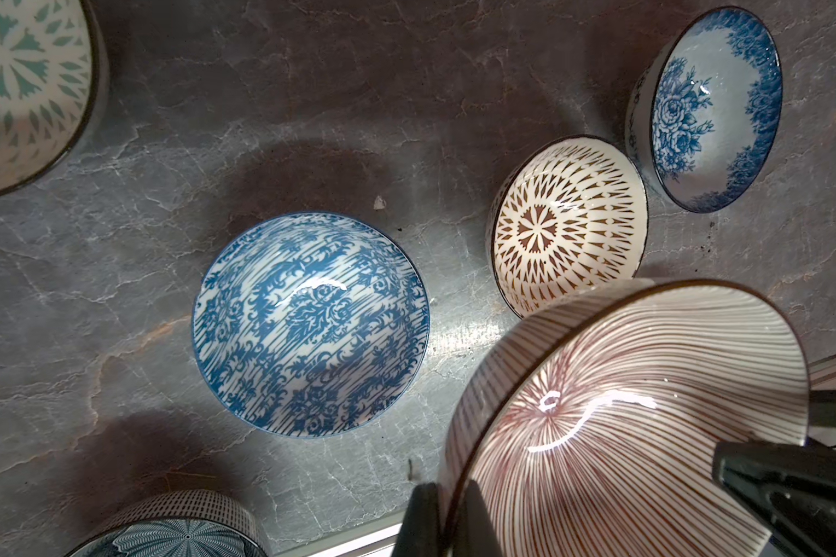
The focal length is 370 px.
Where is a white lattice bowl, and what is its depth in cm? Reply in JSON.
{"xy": [568, 214], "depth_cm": 27.2}
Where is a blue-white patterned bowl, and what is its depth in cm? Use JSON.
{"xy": [313, 299], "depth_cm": 23.6}
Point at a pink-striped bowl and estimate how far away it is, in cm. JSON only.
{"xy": [641, 371], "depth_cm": 13.2}
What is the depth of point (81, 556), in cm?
19.3
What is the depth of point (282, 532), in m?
0.278
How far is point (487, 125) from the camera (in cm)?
25.4
